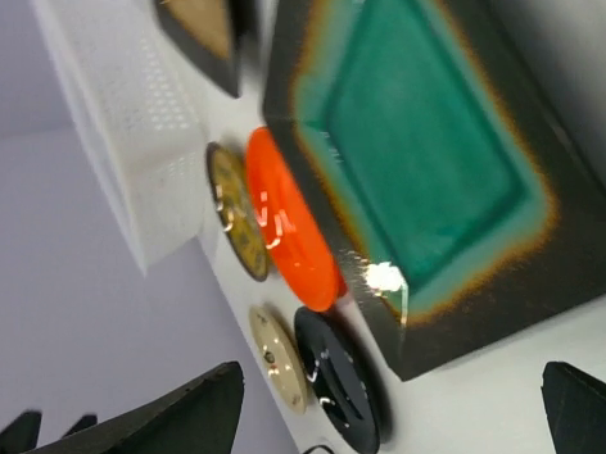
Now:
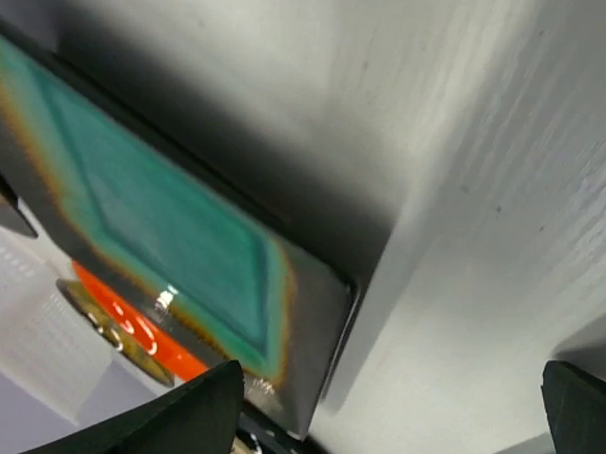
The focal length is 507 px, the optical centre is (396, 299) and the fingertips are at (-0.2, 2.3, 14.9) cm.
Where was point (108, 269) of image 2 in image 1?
[298, 154]
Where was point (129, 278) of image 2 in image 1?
[313, 171]
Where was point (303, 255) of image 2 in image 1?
[590, 226]
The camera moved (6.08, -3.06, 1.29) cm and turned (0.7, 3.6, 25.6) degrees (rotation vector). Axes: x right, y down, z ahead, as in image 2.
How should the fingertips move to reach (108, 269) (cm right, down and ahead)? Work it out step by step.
In image 1: (298, 154)
Lens distortion: small
Without the rotation = (298, 154) rotated by (-0.7, -3.6, -25.6) degrees = (213, 222)
Disparity in x = 213 - 108 = 105 px
Pixels from centre = 213 - 396 = -183 px
Depth = (focal length · move right - pixels from centre · move ahead) / disparity = (507 · 6.08 - (-183) · 1.29) / 105 = (3082.56 - (-236.07)) / 105 = 3318.63 / 105 = 31.6 cm
Right of the camera ≈ -18.2 cm
Down from the camera ≈ -1.9 cm
From the fingertips = (right, down, depth) - fingertips = (-18.2, -1.9, 31.6) - (-0.2, 2.3, 14.9) = (-18.0, -4.2, 16.7) cm
Is that point where the fingertips would close? no
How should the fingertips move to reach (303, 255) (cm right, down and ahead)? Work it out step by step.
In image 1: (590, 226)
Lens distortion: small
Without the rotation = (590, 226) rotated by (-0.7, -3.6, -25.6) degrees = (507, 165)
Disparity in x = 507 - 303 = 204 px
Pixels from centre = 507 - 396 = 111 px
Depth = (focal length · move right - pixels from centre · move ahead) / disparity = (507 · 6.08 - 111 · 1.29) / 204 = (3082.56 - 143.19) / 204 = 2939.37 / 204 = 14.4 cm
Right of the camera = (x - centre x) · depth / focal length = (303 - 396) · 14.4 / 507 = -2.6 cm
Down from the camera = (y - centre y) · depth / focal length = (255 - 299) · 14.4 / 507 = -1.2 cm
From the fingertips = (right, down, depth) - fingertips = (-2.6, -1.2, 14.4) - (-0.2, 2.3, 14.9) = (-2.4, -3.5, -0.5) cm
Is that point where the fingertips would close? no
